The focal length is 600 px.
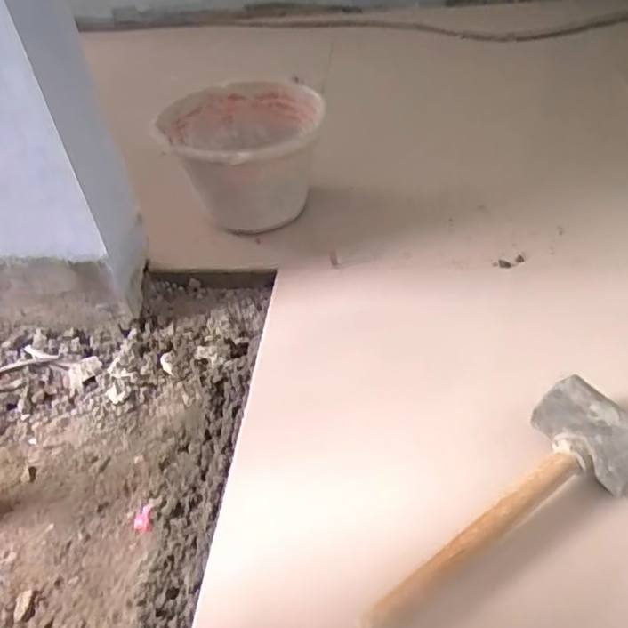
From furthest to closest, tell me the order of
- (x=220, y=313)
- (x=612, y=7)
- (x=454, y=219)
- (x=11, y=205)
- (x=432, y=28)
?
(x=432, y=28), (x=612, y=7), (x=454, y=219), (x=220, y=313), (x=11, y=205)

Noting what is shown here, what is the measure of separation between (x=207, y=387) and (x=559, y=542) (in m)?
0.413

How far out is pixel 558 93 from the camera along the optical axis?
1.455 meters

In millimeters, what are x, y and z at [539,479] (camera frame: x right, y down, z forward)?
(199, 147, 529)

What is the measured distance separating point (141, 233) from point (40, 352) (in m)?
0.205

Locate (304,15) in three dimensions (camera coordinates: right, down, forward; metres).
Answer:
(-0.023, -0.747, 1.500)

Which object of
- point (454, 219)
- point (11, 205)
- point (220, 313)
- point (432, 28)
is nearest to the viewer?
point (11, 205)

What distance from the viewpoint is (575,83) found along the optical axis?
4.717 feet

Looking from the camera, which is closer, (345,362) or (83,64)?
(345,362)

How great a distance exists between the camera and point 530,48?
1406 mm

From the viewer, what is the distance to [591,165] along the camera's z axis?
154.5cm

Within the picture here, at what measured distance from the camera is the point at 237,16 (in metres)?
1.481

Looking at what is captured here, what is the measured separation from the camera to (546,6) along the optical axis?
54.87 inches

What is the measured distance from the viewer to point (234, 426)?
2.174 ft

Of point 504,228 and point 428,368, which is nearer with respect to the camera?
point 428,368

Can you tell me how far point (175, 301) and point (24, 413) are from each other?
0.238m

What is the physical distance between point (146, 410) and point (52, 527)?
0.527 feet

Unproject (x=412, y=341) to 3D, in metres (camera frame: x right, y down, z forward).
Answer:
(0.115, 0.032, 0.698)

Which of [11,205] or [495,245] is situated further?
[495,245]

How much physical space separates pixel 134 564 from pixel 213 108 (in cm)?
65.3

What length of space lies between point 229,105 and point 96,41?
67.0 cm

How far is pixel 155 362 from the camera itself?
76.5 centimetres

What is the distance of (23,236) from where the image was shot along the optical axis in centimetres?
70.3
